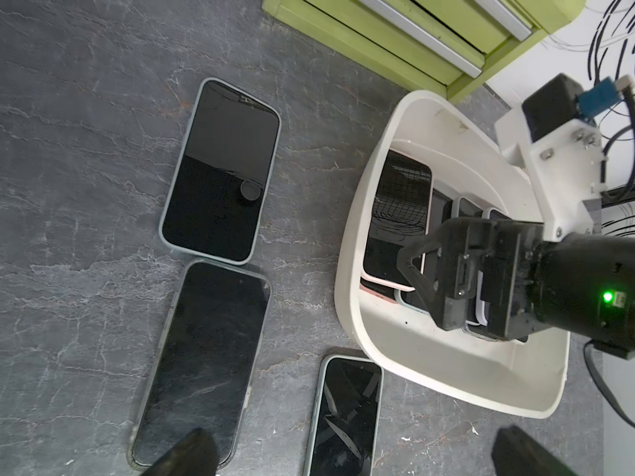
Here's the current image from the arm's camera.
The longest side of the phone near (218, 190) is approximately 153 mm.
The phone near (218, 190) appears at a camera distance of 264 mm.
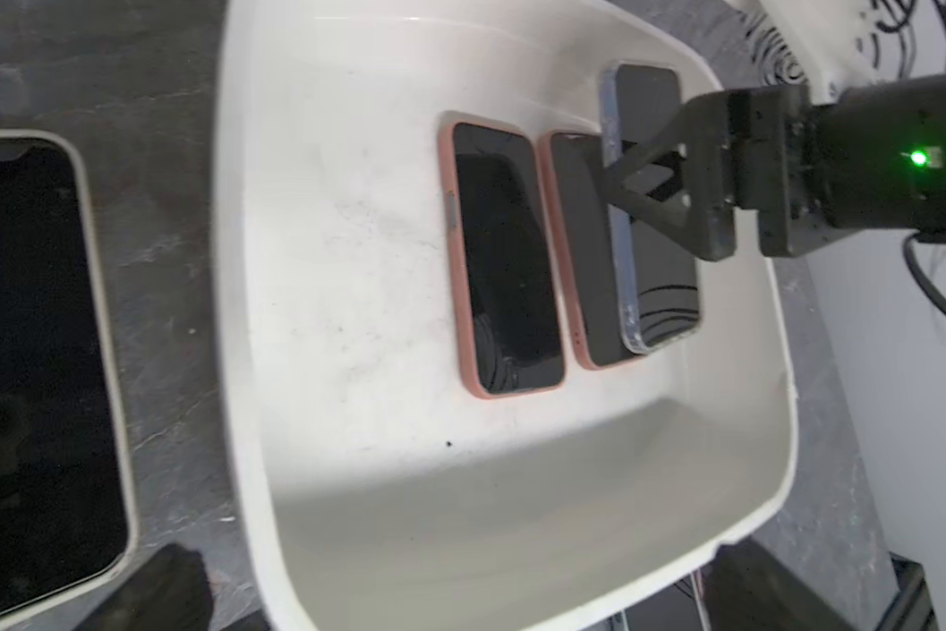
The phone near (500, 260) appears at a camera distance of 344 mm.
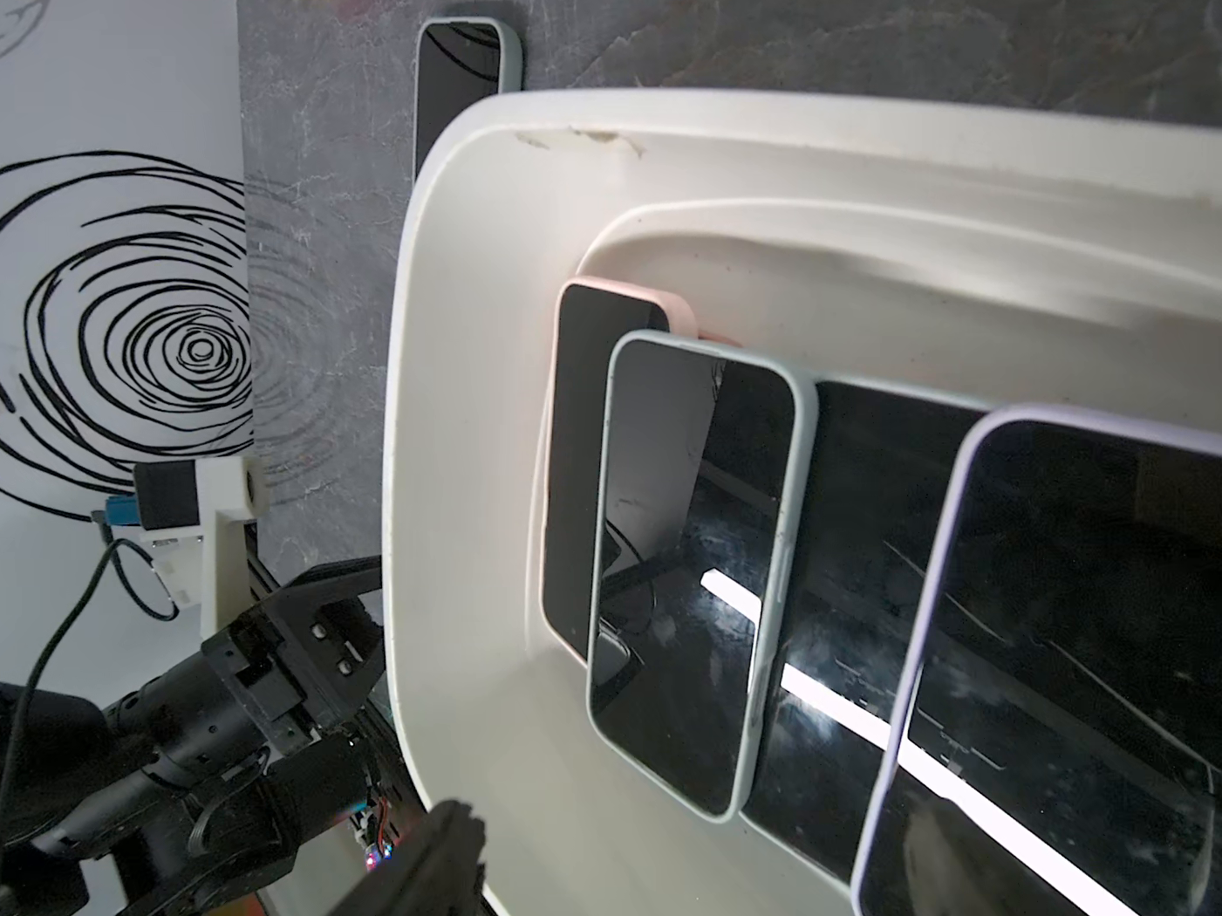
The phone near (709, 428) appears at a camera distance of 176 mm.
